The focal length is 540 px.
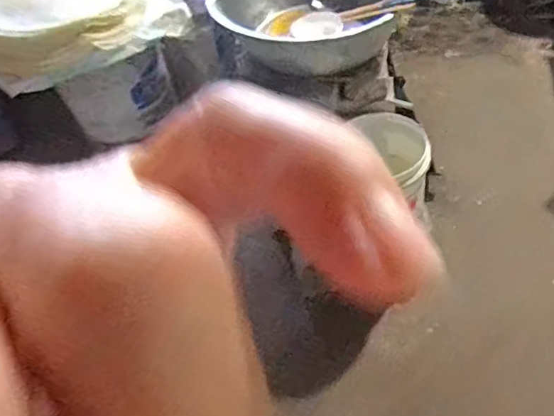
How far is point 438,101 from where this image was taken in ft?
6.36

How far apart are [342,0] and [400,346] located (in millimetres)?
962

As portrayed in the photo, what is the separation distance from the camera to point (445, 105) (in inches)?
75.20

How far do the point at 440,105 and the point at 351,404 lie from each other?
3.649 feet

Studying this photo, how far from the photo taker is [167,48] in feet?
5.90

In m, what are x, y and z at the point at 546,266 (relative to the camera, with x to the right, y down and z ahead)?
(0.787, 0.177, 1.464)

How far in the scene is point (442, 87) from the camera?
1949 millimetres

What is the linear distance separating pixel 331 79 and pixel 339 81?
0.02m

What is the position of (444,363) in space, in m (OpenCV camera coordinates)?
(0.446, 0.406, 1.401)

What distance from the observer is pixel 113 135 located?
1523 mm

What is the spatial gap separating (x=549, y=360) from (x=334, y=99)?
0.90 meters

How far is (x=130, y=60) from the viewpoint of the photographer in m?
1.44

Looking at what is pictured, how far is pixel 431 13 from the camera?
231.6 cm

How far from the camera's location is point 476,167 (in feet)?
5.66

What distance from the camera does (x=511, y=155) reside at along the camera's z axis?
172.2 cm

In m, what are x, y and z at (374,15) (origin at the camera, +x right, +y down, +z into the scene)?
(0.245, -0.487, 1.298)

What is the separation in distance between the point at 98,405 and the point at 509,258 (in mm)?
1629
